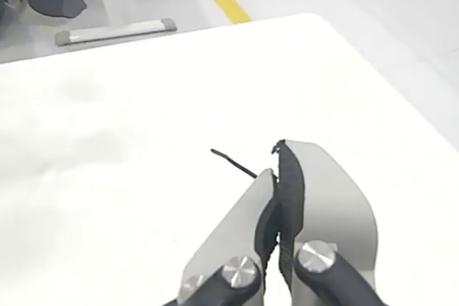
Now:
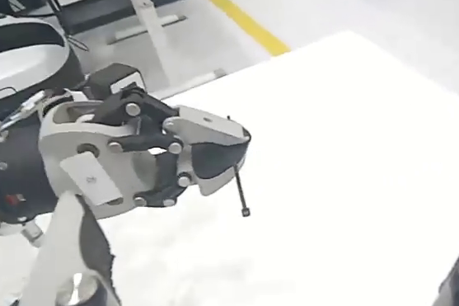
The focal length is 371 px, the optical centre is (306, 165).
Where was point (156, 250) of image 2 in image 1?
[85, 208]
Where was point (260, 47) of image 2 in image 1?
[219, 9]
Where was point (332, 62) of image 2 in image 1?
[293, 42]
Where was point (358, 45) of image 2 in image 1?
[321, 30]
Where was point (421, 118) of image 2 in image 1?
[370, 114]
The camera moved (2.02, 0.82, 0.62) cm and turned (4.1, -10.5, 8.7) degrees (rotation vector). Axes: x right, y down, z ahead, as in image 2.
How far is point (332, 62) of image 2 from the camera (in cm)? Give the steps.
In image 1: (293, 42)
Lens distortion: small
Corrected for the turn = (293, 42) rotated by (-4.1, 10.5, -8.7) degrees = (344, 68)
Parallax in x = 344 - 332 = 12 px
Pixels from centre = 344 - 306 = 38 px
Depth = (focal length * move right - pixels from centre * move ahead) / parallax = (371 * 2.02 - 38 * 0.62) / 12 = (749.42 - 23.56) / 12 = 725.86 / 12 = 60.5 cm
